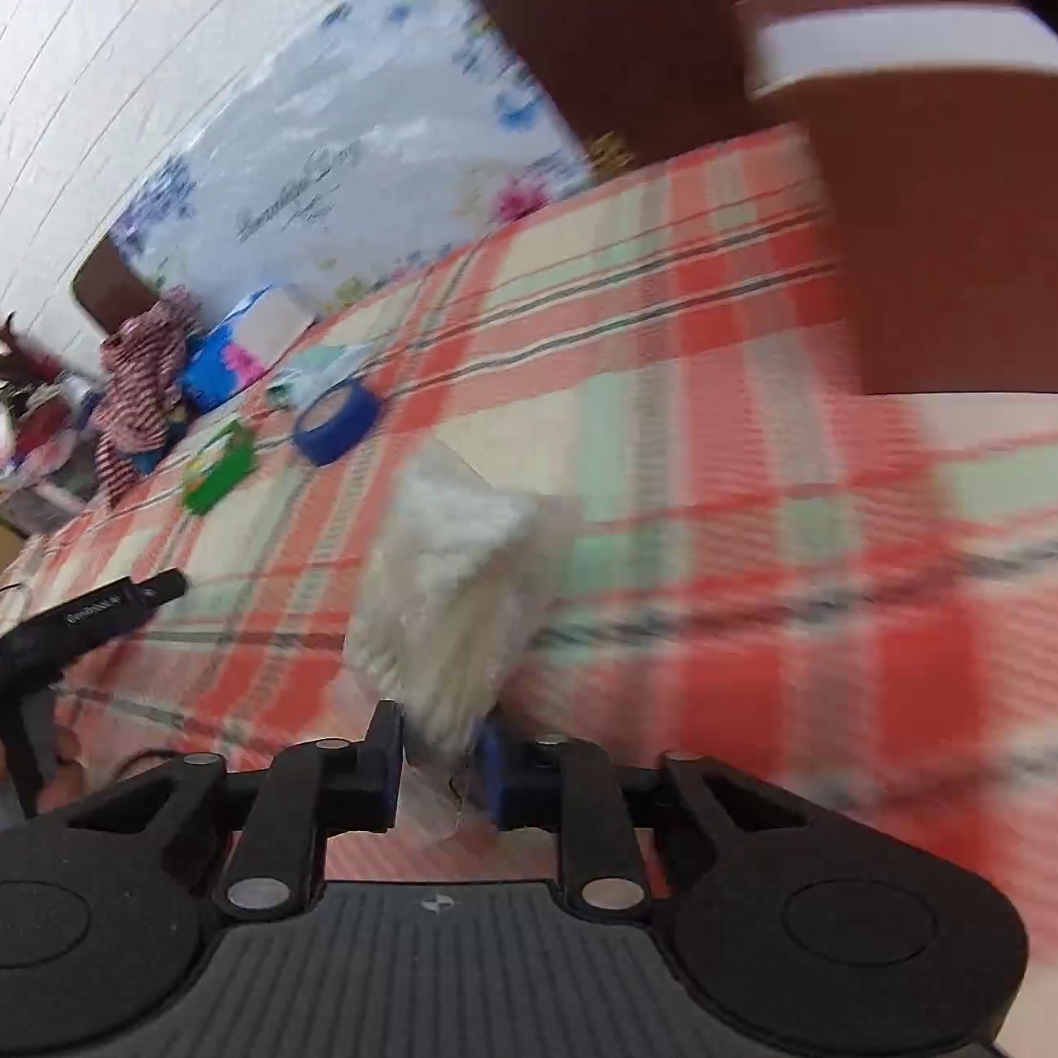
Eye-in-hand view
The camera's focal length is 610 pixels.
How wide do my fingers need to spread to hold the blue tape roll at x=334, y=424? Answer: 5.0cm
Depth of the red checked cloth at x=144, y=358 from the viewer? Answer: 56.4cm
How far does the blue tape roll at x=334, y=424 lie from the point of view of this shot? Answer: 32.0cm
